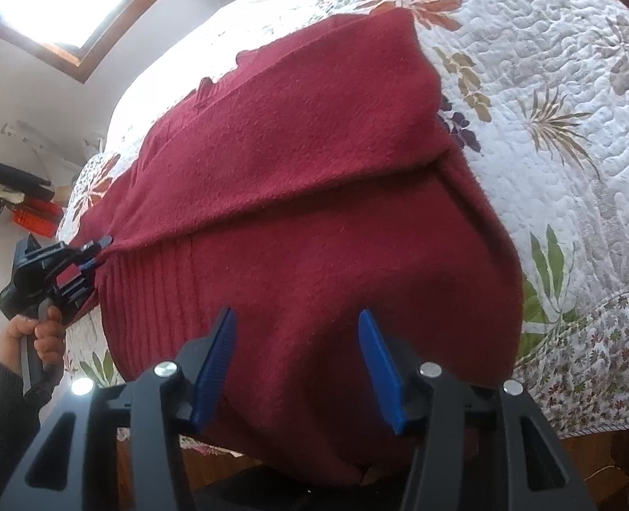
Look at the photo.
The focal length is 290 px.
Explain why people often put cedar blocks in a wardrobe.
The scent of cedar helps keep clothes smelling fresh and may deter moths.
i need the depth for the spot at pixel (70, 150)
Answer in centimetres. Just the number.
186.0
What's the depth of the dark red knitted sweater near (306, 197) in this frame? Answer in centimetres. Just the number.
21.0
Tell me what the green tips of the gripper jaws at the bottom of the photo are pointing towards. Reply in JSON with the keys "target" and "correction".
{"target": "the red garment", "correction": "The tips of the jaws are blue, not green."}
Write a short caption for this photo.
Folding a garment on a bed
Quick one: the spot at pixel (431, 149) or the spot at pixel (139, 164), which is farther out from the camera?
spot at pixel (139, 164)
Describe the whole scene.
A dark red knitted garment lies partly folded on a white quilted bedspread with a leaf pattern. A hand at the left holds a black gripper against the garment, while two blue-tipped gripper jaws reach in from the bottom. A bright window shows in the top left corner.
